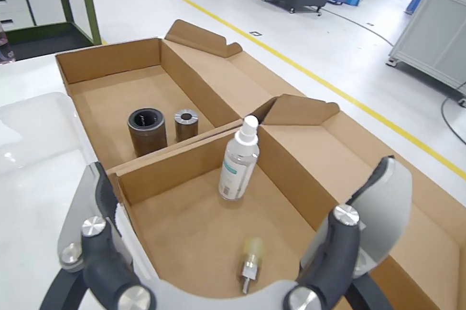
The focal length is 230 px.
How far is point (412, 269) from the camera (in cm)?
23.8
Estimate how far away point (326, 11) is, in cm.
380.5
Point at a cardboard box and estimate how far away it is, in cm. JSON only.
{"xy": [411, 238], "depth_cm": 29.4}
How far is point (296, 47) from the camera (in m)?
2.359
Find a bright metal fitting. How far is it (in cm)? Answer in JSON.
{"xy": [250, 264], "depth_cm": 26.2}
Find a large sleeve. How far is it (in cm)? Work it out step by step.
Pixel: (147, 135)
Endpoints: (130, 135), (165, 126)
Span in pixels = √((165 − 130)² + (135 − 126)²) = 36 px
True span ≈ 5.0 cm
Distance from the camera = focal length × true span / span in pixels = 230 × 5.0 / 36 = 31.9 cm
